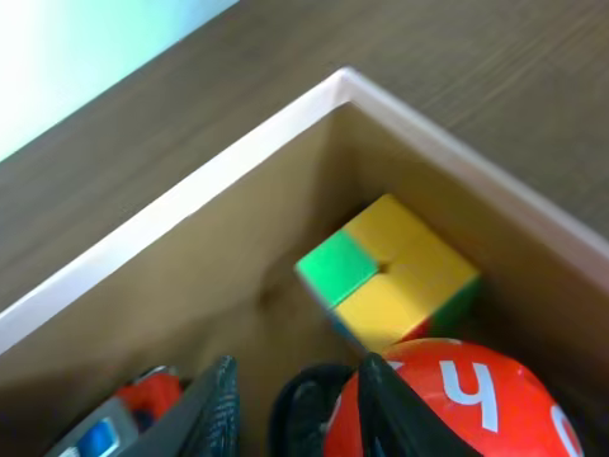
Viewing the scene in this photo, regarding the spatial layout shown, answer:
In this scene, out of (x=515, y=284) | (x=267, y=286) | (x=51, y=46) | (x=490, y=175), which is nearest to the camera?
(x=490, y=175)

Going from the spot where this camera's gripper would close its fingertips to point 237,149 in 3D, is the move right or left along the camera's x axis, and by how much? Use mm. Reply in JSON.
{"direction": "left", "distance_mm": 21}

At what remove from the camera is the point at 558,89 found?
242 millimetres

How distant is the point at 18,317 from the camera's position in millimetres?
129

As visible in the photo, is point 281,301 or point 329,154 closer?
point 329,154

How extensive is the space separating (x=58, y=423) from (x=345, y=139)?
0.562 feet

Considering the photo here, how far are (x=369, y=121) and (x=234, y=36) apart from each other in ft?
0.852

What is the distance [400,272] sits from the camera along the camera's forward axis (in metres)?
0.155

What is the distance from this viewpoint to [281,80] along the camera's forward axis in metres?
0.309

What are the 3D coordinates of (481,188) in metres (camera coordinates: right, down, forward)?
(0.051, -0.011, 0.118)

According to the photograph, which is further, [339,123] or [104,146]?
[104,146]

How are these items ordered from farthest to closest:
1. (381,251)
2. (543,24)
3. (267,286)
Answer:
(543,24)
(267,286)
(381,251)

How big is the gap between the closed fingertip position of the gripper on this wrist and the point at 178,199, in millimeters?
75

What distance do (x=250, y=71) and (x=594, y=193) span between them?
246 millimetres

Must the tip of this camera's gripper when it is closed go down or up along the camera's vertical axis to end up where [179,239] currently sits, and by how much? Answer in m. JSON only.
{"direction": "up", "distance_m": 0.030}

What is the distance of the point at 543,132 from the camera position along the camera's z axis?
0.230m

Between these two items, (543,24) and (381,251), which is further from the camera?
(543,24)

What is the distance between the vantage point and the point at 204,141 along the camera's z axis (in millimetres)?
296

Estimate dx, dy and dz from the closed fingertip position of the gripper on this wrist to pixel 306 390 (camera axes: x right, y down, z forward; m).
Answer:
(0.002, 0.033, 0.075)

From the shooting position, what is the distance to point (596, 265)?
3.90 inches

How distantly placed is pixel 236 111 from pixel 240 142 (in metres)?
0.175

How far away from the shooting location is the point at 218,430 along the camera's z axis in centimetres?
7.5

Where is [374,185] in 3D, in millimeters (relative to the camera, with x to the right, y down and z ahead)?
(30, -18, 179)

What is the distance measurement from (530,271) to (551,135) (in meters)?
0.142

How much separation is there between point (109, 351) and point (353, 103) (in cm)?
13.4

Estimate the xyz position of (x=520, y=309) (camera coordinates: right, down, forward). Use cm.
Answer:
(7.5, 2.8, 14.2)

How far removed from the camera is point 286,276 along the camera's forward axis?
0.705 feet
